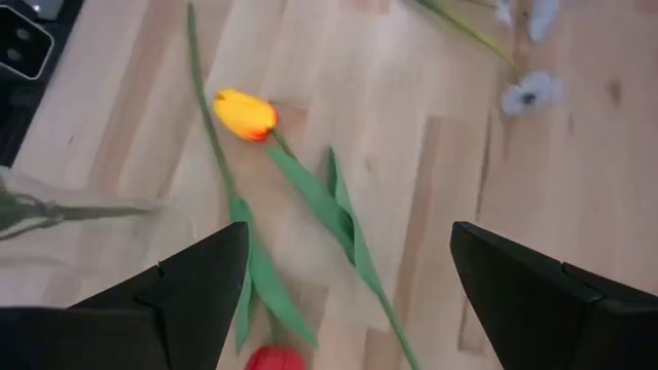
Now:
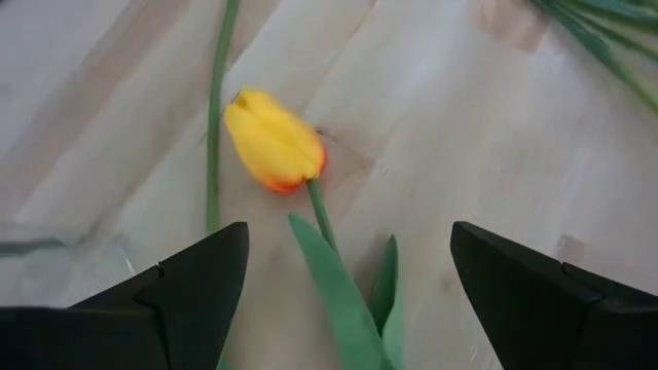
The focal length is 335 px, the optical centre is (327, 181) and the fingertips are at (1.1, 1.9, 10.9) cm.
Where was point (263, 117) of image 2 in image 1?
[235, 102]
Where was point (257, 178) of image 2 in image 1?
[242, 136]
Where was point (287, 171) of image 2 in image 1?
[257, 127]
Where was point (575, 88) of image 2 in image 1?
[417, 29]
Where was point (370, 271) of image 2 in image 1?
[321, 167]
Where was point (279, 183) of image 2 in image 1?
[255, 135]
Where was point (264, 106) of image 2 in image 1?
[234, 96]
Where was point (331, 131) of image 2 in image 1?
[278, 100]
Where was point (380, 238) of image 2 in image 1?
[323, 149]
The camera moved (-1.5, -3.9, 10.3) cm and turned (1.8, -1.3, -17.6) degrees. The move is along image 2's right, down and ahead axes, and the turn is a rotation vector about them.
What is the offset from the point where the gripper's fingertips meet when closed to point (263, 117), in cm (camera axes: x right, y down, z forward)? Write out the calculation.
Match in image 1: (235, 102)
Lens distortion: small
Corrected for the turn = (235, 102) rotated by (-1.8, 1.3, 17.6) degrees = (270, 91)
Shift in y = 91 - 117 = -26 px
Pixels from centre = 91 - 181 = -90 px
Depth = (focal length * move down - pixels from centre * move ahead) / shift = (335 * (-3.9) - (-90) * 10.3) / (-26) = (-1306.5 - (-927)) / (-26) = -379.5 / (-26) = 14.6 cm
Right of the camera = (x - centre x) * depth / focal length = (263 - 327) * 14.6 / 335 = -2.8 cm
Down from the camera = (y - centre y) * depth / focal length = (117 - 181) * 14.6 / 335 = -2.8 cm
From the fingertips = (right, down, depth) - fingertips = (-2.8, -2.8, 14.6) - (1.1, 1.9, 10.9) = (-3.9, -4.7, 3.7) cm
Would closing now pinch that exact spot? no
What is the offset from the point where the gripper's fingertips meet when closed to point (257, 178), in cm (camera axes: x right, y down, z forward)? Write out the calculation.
Match in image 1: (242, 136)
Lens distortion: small
Corrected for the turn = (242, 136) rotated by (-1.8, 1.3, 17.6) degrees = (266, 125)
Shift in y = 125 - 178 = -53 px
Pixels from centre = 125 - 181 = -56 px
Depth = (focal length * move down - pixels from centre * move ahead) / shift = (335 * (-3.9) - (-56) * 10.3) / (-53) = (-1306.5 - (-576.8)) / (-53) = -729.7 / (-53) = 13.8 cm
Right of the camera = (x - centre x) * depth / focal length = (257 - 327) * 13.8 / 335 = -2.9 cm
Down from the camera = (y - centre y) * depth / focal length = (178 - 181) * 13.8 / 335 = -0.1 cm
From the fingertips = (right, down, depth) - fingertips = (-2.9, -0.1, 13.8) - (1.1, 1.9, 10.9) = (-4.0, -2.0, 2.9) cm
Would closing now pinch that exact spot? no
